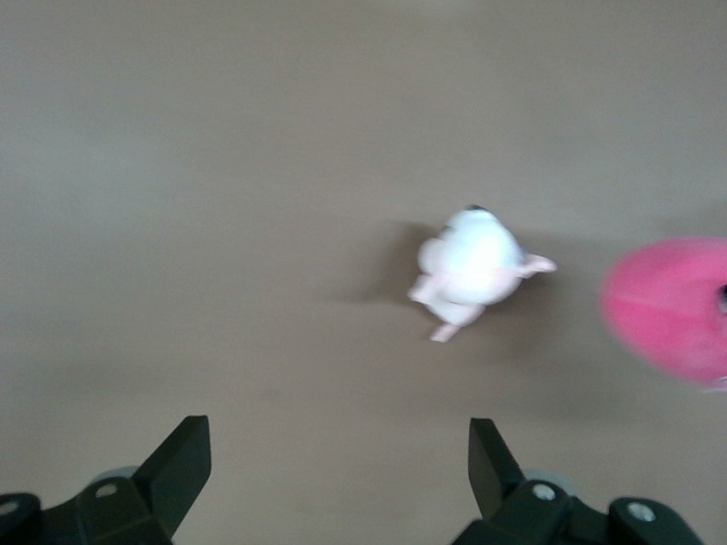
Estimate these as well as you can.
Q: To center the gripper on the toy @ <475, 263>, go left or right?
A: Aligning the TCP with the toy @ <475, 263> requires a shift to the right.
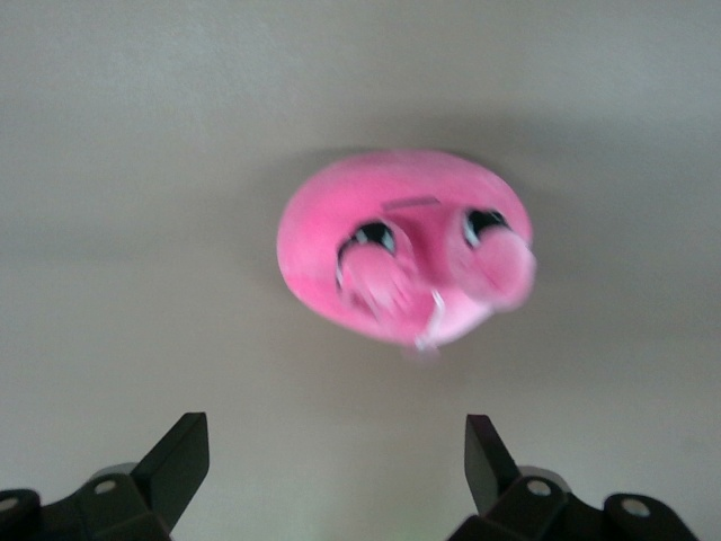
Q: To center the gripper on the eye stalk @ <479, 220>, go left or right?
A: Aligning the TCP with the eye stalk @ <479, 220> requires a shift to the right.
